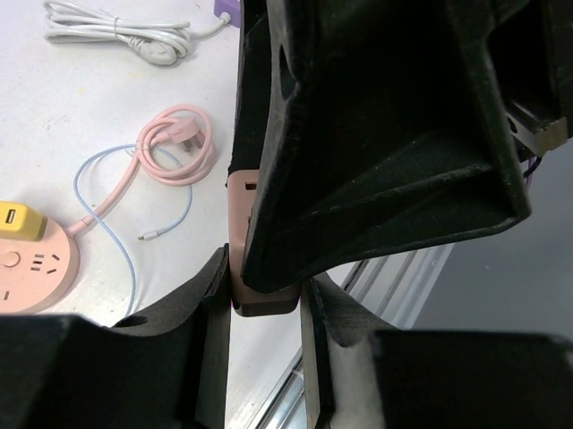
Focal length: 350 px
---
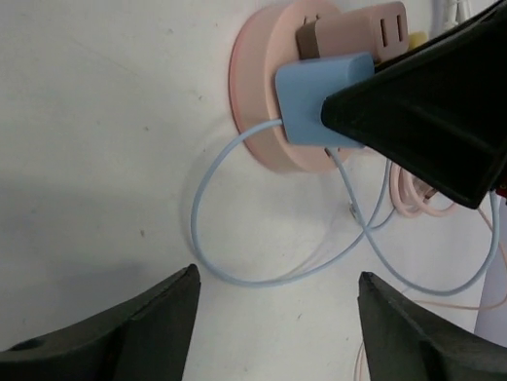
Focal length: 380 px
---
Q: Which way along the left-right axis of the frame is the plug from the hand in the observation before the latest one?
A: Left.
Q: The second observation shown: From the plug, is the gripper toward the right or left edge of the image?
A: Left.
